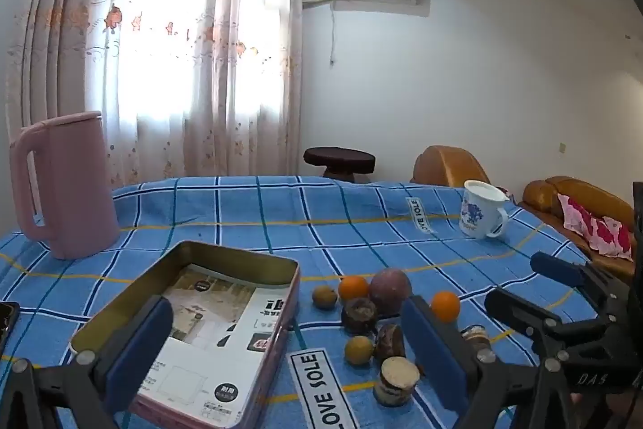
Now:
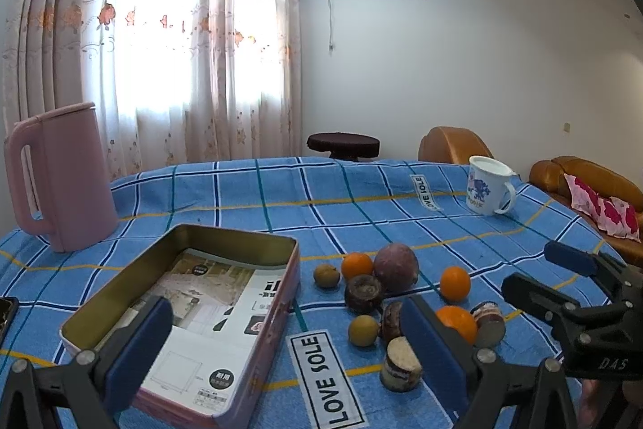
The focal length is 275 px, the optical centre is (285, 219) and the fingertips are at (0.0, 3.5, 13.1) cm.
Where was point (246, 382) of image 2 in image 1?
[254, 397]
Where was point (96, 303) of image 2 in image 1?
[103, 315]
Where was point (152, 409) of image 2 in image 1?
[161, 420]
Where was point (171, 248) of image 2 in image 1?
[175, 263]
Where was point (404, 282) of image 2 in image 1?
[397, 305]
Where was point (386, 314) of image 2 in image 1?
[381, 335]
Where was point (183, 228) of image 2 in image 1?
[187, 244]
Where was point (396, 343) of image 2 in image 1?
[389, 362]
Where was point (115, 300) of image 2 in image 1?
[121, 312]
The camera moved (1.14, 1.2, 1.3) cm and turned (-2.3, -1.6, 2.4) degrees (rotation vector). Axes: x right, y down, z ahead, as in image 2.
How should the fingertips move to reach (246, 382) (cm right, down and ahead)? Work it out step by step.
In image 1: (254, 397)
Lens distortion: large, but it mostly cancels out here
Without the rotation = (254, 397) rotated by (2.3, 1.6, -2.4) degrees = (269, 382)
Parallax in x = 269 - 246 = 23 px
Pixels from centre = 269 - 285 = -16 px
Depth = (focal length · move right - pixels from centre · move ahead) / parallax = (275 · 1.14 - (-16) · 1.3) / 23 = (313.5 - (-20.8)) / 23 = 334.3 / 23 = 14.5 cm
Right of the camera ≈ -2.4 cm
Down from the camera ≈ 9.9 cm
Offset = (right, down, depth) - fingertips = (-2.4, 9.9, 14.5) - (0.0, 3.5, 13.1) = (-2.4, 6.4, 1.4) cm
Is that point where the fingertips would close? no
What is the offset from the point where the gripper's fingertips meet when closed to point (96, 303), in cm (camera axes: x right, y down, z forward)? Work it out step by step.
In image 1: (103, 315)
Lens distortion: too large to triangulate
Depth ≈ 18.5 cm
Right of the camera ≈ -16.1 cm
Down from the camera ≈ 7.1 cm
Offset = (right, down, depth) - fingertips = (-16.1, 7.1, 18.5) - (0.0, 3.5, 13.1) = (-16.1, 3.6, 5.4) cm
Is that point where the fingertips would close? no
